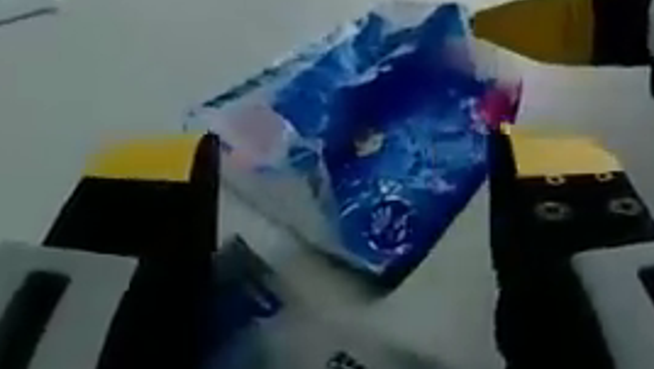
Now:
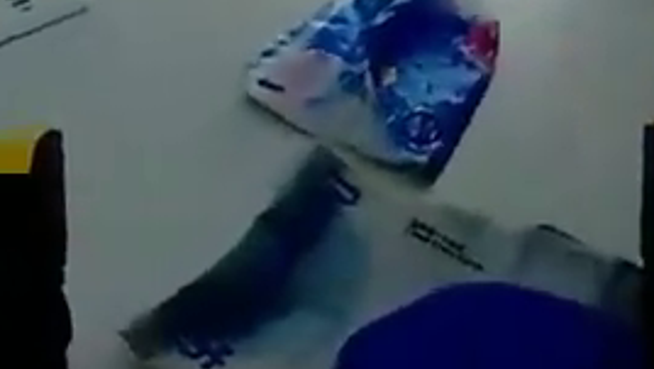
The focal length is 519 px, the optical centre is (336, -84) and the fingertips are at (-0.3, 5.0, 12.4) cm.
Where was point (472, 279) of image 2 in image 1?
out of view
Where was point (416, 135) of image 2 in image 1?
[379, 233]
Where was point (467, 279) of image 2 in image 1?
out of view
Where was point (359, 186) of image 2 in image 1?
[283, 297]
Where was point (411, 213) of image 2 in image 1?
[339, 343]
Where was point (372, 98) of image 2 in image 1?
[324, 187]
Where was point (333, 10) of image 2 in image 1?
[327, 48]
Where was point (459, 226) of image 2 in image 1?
[398, 366]
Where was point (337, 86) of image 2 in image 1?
[288, 162]
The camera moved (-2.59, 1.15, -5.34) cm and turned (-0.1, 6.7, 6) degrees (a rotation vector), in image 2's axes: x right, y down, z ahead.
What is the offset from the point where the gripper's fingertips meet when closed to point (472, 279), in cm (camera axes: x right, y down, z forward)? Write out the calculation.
Same point in image 1: out of view, so can't triangulate
Estimated depth ≈ 14.0 cm
Right of the camera ≈ 4.6 cm
Down from the camera ≈ 12.3 cm
From the fingertips = (right, down, depth) - fingertips = (4.6, 12.3, 14.0) - (-0.3, 5.0, 12.4) = (4.9, 7.3, 1.6) cm
Would the fingertips close on that exact spot? no
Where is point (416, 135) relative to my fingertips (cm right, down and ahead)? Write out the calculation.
Same point in image 1: (379, 233)
Lens distortion: too large to triangulate
Estimated depth ≈ 20.8 cm
Right of the camera ≈ 3.4 cm
Down from the camera ≈ 9.4 cm
From the fingertips = (right, down, depth) - fingertips = (3.4, 9.4, 20.8) - (-0.3, 5.0, 12.4) = (3.7, 4.4, 8.4) cm
Would the fingertips close on that exact spot? no
